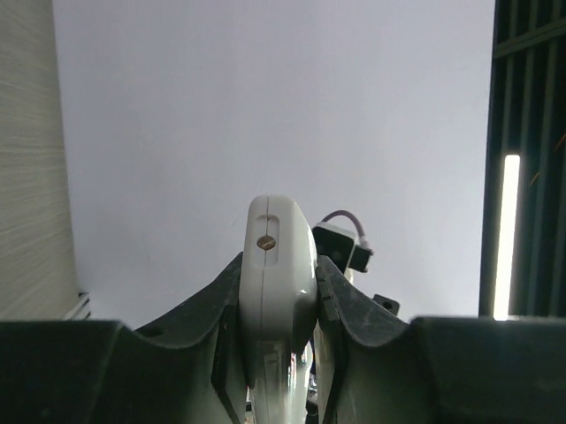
<question>Please tell me the depth of pixel column 411, row 219 as seen from the camera. In centimeters, please. Number only.</question>
<answer>88.4</answer>
<question>Is the gap between the camera and pixel column 118, row 121 smaller than 41cm? Reply YES or NO.</question>
<answer>NO.</answer>
<question>i need the depth for pixel column 251, row 337
In centimeters, please. Number only.</question>
<answer>9.4</answer>
